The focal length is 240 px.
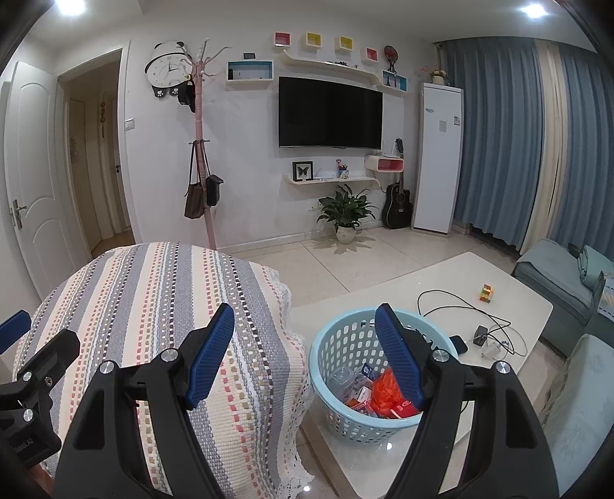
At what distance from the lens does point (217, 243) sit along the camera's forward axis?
1.959 meters

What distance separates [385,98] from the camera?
1.985 metres

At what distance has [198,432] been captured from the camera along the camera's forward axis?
17.0 centimetres

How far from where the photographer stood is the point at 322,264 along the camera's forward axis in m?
1.881

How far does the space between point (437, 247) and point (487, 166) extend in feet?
3.594

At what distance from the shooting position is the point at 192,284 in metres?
0.390

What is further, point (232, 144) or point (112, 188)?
point (112, 188)

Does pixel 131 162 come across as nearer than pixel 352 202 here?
Yes

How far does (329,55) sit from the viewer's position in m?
1.617

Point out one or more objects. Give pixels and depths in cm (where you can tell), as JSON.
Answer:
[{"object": "clear plastic bottle", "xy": [340, 377]}, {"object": "white low table", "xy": [441, 284], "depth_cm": 93.7}, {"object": "black cable", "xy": [474, 308]}, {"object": "potted plant", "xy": [345, 214], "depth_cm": 201.4}, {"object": "small colourful cube", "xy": [486, 293], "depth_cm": 78.5}, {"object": "coat rack", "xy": [202, 153], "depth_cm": 140.9}]

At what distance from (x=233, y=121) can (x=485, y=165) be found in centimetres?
251.7

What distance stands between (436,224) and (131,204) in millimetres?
3004

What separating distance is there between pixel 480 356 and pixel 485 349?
0.091 feet

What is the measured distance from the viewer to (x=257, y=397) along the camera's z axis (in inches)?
8.72

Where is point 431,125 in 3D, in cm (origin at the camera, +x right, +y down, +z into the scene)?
(128.3, -127.5, 195.4)

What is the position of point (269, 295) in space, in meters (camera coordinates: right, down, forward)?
(-0.063, 0.078, 0.394)

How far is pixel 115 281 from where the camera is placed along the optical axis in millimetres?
374

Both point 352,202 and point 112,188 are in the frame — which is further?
point 112,188
